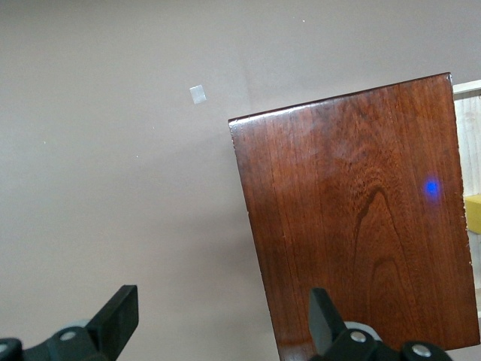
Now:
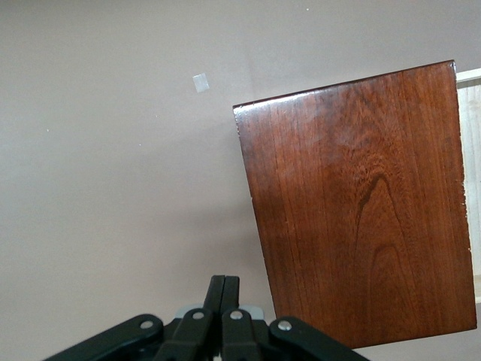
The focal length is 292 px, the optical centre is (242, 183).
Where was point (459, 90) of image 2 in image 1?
[455, 102]
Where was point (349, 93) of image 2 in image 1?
[345, 106]
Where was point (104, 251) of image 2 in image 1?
[100, 264]
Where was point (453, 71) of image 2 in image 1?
[450, 83]
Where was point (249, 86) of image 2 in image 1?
[246, 97]
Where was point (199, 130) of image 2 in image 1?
[196, 141]
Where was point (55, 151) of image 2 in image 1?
[52, 163]
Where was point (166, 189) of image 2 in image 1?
[163, 201]
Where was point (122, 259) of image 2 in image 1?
[119, 271]
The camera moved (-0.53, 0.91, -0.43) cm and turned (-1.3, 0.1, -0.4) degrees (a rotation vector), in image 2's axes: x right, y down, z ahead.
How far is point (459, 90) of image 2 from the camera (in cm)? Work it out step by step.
Same point in image 1: (455, 102)
Lens distortion: small
Without the rotation = (455, 102) rotated by (1.3, -0.1, 0.4) degrees = (456, 96)
Parallax in y = 96 − 90 = 6 px, too small to triangulate
Depth by eye ≈ 41.2 cm
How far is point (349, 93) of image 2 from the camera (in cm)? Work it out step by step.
Same point in image 1: (345, 106)
Lens distortion: small
Without the rotation = (345, 106) rotated by (1.3, -0.1, 0.4) degrees = (346, 100)
Parallax in y = 100 − 93 = 7 px, too small to triangulate
Depth by eye ≈ 33.5 cm
